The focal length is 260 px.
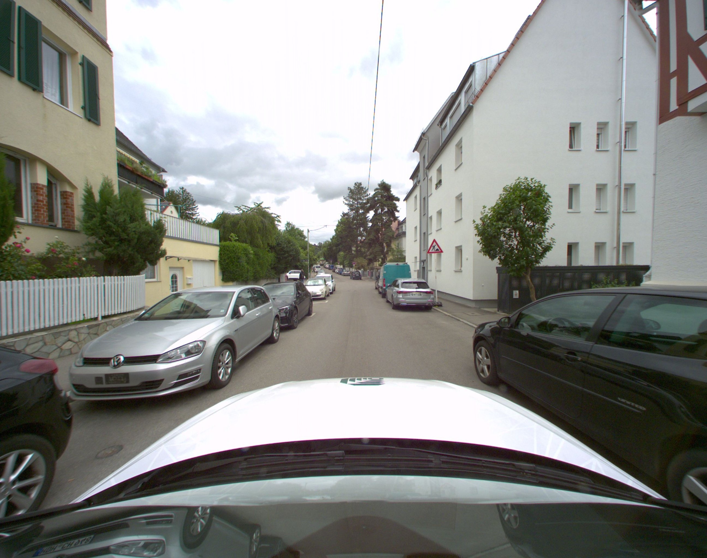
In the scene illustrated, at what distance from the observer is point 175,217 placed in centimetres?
1194

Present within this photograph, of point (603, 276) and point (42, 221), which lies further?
point (603, 276)

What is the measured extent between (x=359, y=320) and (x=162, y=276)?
834cm

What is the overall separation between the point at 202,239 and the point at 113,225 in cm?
719

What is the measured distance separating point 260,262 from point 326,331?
12.8 m

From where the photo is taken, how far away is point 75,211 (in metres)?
7.29

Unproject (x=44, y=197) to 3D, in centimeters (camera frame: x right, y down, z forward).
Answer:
(-782, -198, 658)

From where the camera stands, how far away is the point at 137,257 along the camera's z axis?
7526 mm

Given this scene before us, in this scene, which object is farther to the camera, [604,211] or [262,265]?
[262,265]

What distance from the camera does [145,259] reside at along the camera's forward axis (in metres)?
7.94

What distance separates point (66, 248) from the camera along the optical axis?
248 inches

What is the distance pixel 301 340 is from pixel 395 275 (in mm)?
12077

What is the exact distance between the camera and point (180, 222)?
12065 mm

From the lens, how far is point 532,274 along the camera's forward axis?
487 inches

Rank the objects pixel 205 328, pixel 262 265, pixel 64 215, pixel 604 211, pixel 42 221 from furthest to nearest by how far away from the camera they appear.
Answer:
1. pixel 262 265
2. pixel 604 211
3. pixel 64 215
4. pixel 42 221
5. pixel 205 328

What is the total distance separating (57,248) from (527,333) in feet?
30.0

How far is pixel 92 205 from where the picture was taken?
6.90 metres

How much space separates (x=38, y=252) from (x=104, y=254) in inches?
46.9

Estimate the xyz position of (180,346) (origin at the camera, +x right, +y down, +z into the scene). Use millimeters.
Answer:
(-2295, 877, 3419)

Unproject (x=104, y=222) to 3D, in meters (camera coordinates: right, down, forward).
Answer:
(-6.70, -1.43, 6.98)

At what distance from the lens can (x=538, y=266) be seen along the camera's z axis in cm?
1043

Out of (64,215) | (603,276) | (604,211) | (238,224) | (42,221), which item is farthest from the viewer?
(238,224)

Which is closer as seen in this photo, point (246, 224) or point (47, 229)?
point (47, 229)
